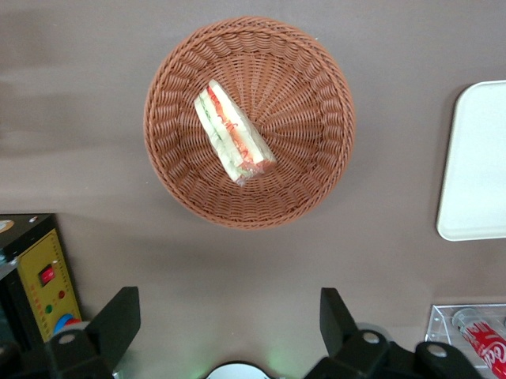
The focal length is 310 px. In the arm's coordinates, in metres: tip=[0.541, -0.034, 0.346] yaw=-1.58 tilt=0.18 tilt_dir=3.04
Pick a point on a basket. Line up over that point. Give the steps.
Basket: pixel (316, 95)
Going straight down, the gripper lands at: (246, 176)
Gap right in the image ≈ 0.100 m
Gap up in the image ≈ 0.088 m
Image right, in the arm's axes = (cos(yaw), sin(yaw)) = (cos(-1.58), sin(-1.58)) = (-0.009, -1.000)
Image up, in the arm's axes = (-sin(yaw), cos(yaw)) = (1.000, -0.009)
Move = gap right * image right + gap up * image up = 0.100 * (-0.009, -1.000) + 0.088 * (1.000, -0.009) = (0.087, -0.101) m
Target = tip + move = (0.541, -0.034) + (0.087, -0.101) = (0.628, -0.135) m
Distance to move = sqrt(0.087^2 + (-0.101)^2) = 0.133 m
Lined up already (within 0.02 m)? 0.133 >= 0.02, so no
